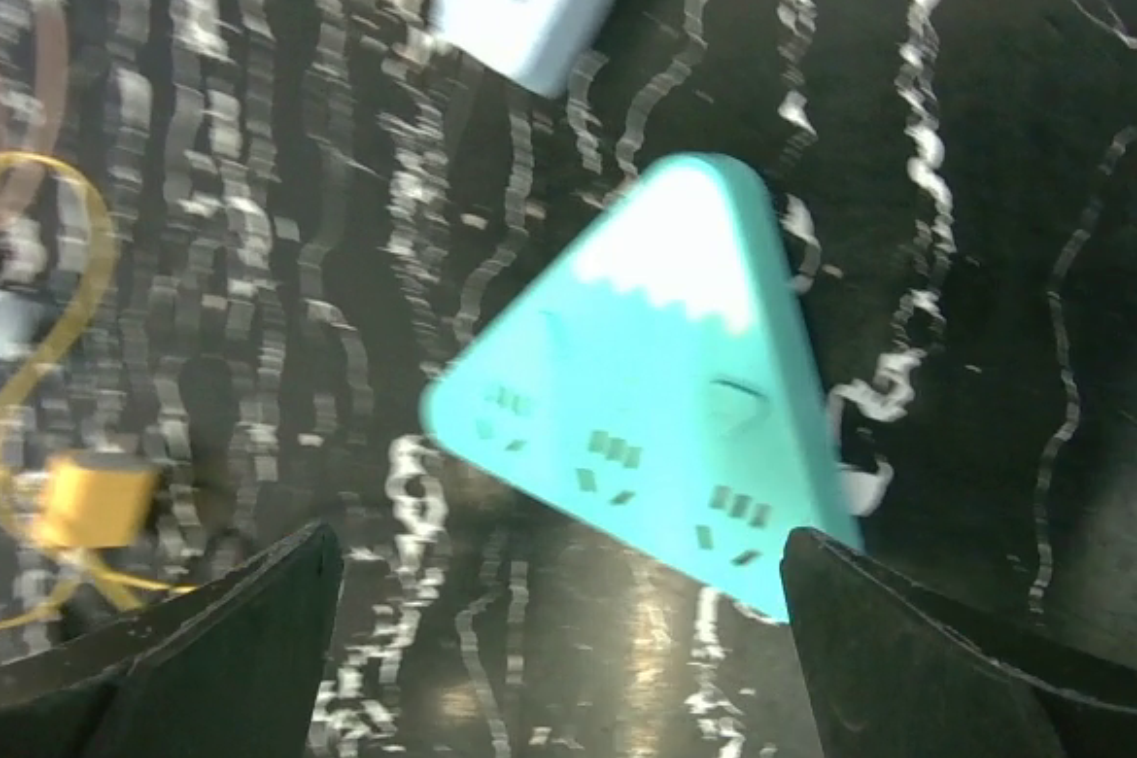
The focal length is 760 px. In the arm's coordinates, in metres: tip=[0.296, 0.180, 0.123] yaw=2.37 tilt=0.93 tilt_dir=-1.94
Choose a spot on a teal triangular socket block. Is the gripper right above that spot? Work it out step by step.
Teal triangular socket block: pixel (642, 391)
Going straight down, the gripper lands at: (697, 501)
Gap right in the image ≈ -0.014 m
Gap up in the image ≈ 0.033 m
Image right, in the arm's axes = (cos(yaw), sin(yaw)) = (cos(2.37), sin(2.37)) = (-0.717, 0.697)
Image up, in the arm's axes = (-sin(yaw), cos(yaw)) = (-0.697, -0.717)
Move = gap right * image right + gap up * image up = -0.014 * (-0.717, 0.697) + 0.033 * (-0.697, -0.717) = (-0.013, -0.033) m
Target = tip + move = (0.296, 0.180) + (-0.013, -0.033) = (0.283, 0.147) m
Distance to move = sqrt((-0.013)^2 + (-0.033)^2) = 0.035 m
Lined up (within 0.02 m)? 0.035 >= 0.02, so no
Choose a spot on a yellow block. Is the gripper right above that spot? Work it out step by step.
Yellow block: pixel (98, 492)
Going straight down, the gripper lands at: (697, 501)
Gap right in the image ≈ -0.309 m
Gap up in the image ≈ -0.009 m
Image right, in the arm's axes = (cos(yaw), sin(yaw)) = (cos(2.37), sin(2.37)) = (-0.717, 0.697)
Image up, in the arm's axes = (-sin(yaw), cos(yaw)) = (-0.697, -0.717)
Move = gap right * image right + gap up * image up = -0.309 * (-0.717, 0.697) + (-0.009) * (-0.697, -0.717) = (0.228, -0.209) m
Target = tip + move = (0.296, 0.180) + (0.228, -0.209) = (0.524, -0.029) m
Distance to move = sqrt(0.228^2 + (-0.209)^2) = 0.309 m
Lined up (within 0.02 m)? 0.309 >= 0.02, so no
